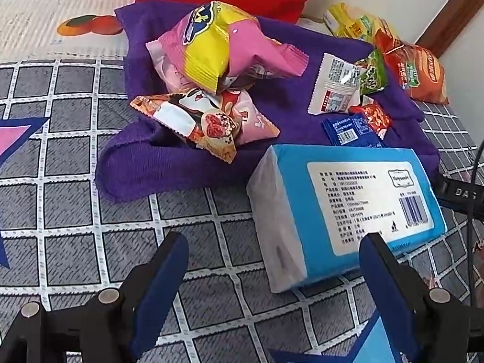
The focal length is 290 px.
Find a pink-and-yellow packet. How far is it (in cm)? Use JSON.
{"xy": [217, 49], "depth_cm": 17.7}
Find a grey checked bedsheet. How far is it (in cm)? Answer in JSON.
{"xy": [40, 211], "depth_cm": 15.0}
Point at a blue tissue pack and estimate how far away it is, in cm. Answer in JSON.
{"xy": [346, 206], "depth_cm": 18.5}
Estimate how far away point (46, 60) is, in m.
0.206
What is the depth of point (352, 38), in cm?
41.8
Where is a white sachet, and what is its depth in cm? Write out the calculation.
Position in the image: (334, 84)
Endpoints: (331, 112), (346, 61)
Apparent span = sqrt((346 - 331)^2 + (112 - 61)^2) = 53 px
Real span: about 5.8 cm
Distance = focal length * real span / apparent span = 290 * 5.8 / 53 = 31.7 cm
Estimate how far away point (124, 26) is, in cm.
24.9
